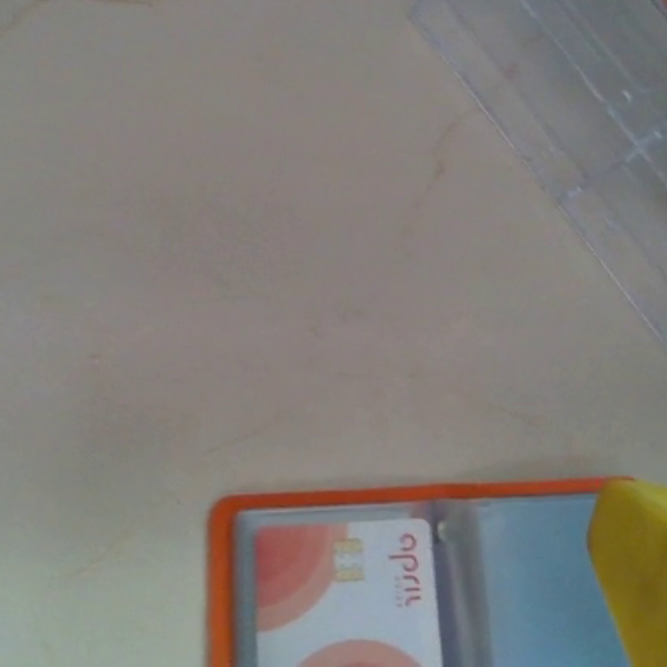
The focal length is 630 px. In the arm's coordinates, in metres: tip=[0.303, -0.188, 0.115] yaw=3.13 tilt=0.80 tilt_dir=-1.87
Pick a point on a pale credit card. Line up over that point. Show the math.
Pale credit card: at (347, 594)
Where the gripper would land: (183, 502)
Offset right in the image ≈ 0.046 m
Offset up in the image ≈ -0.025 m
Image right, in the arm's axes = (cos(yaw), sin(yaw)) = (cos(3.13), sin(3.13)) = (-1.000, 0.012)
Image up, in the arm's axes = (-sin(yaw), cos(yaw)) = (-0.012, -1.000)
Move = offset right × image right + offset up × image up = 0.046 × (-1.000, 0.012) + (-0.025) × (-0.012, -1.000) = (-0.046, 0.026) m
New position = tip + move = (0.303, -0.188) + (-0.046, 0.026) = (0.257, -0.162) m
Length of the move = √((-0.046)² + 0.026²) = 0.053 m
Lined up to begin with (within 0.02 m)? 0.053 ≥ 0.02, so no
